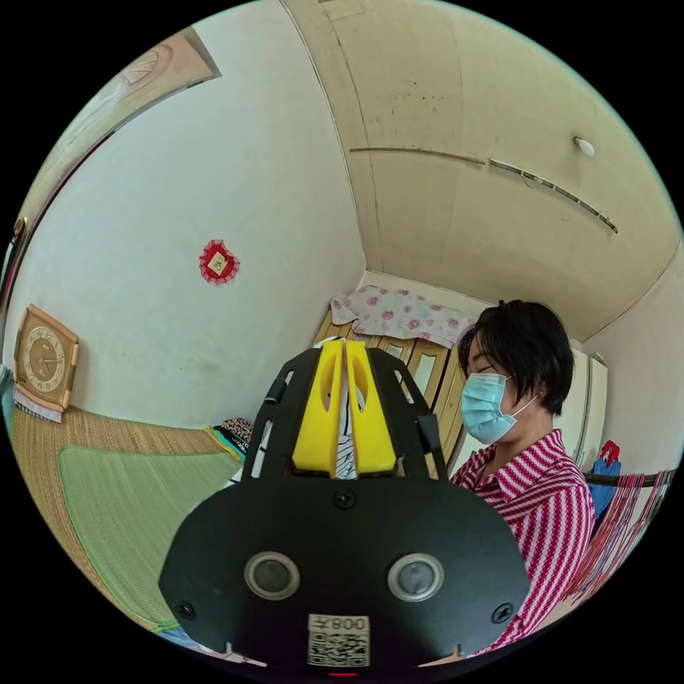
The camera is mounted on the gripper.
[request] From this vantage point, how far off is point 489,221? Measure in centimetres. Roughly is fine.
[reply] 136 cm, roughly.
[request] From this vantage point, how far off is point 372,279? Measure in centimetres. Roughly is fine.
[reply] 291 cm, roughly.
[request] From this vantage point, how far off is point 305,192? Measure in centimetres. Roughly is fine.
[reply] 130 cm, roughly.
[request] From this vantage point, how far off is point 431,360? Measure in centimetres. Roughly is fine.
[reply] 186 cm, roughly.
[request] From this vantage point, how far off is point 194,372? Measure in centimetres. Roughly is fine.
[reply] 104 cm, roughly.
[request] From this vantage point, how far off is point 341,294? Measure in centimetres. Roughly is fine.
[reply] 253 cm, roughly.
